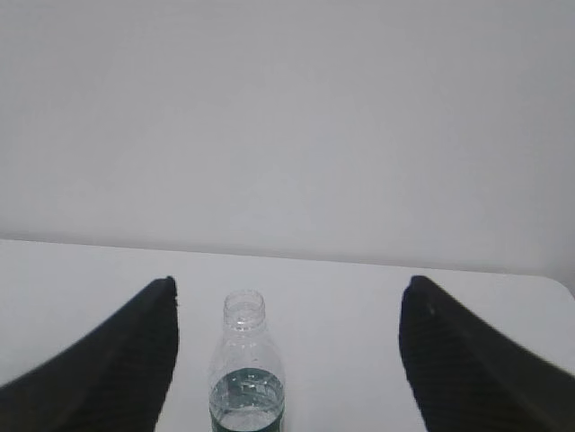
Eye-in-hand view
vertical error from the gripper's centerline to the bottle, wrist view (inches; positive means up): -6.8
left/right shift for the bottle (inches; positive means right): -1.0
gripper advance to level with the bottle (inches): 5.3
